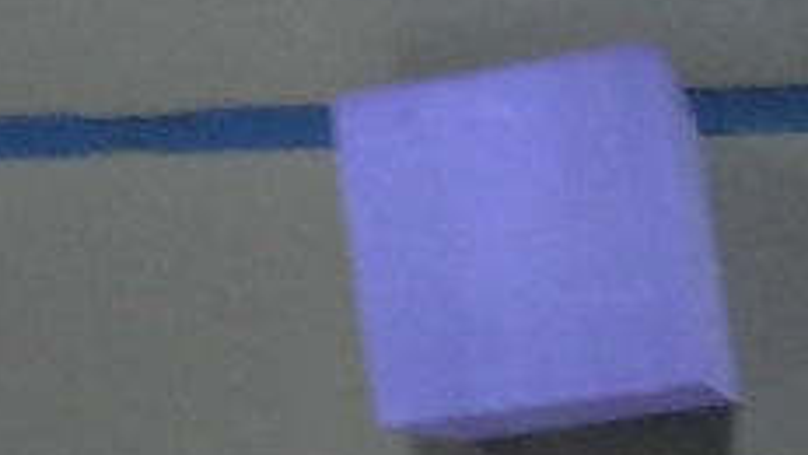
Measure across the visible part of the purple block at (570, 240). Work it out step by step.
Actual size ≈ 6.6 cm
Opposite edges: (356, 271), (709, 220)
Apparent size = √((709 − 356)² + (271 − 220)²) = 357 px
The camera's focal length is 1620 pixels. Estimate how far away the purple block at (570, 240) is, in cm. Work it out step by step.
Depth = focal length × actual size / apparent size = 1620 × 6.6 / 357 = 29.9 cm
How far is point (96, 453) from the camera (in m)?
0.37
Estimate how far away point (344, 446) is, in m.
0.35
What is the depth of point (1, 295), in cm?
37.1
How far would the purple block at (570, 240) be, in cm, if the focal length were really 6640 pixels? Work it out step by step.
Depth = focal length × actual size / apparent size = 6640 × 6.6 / 357 = 122.8 cm
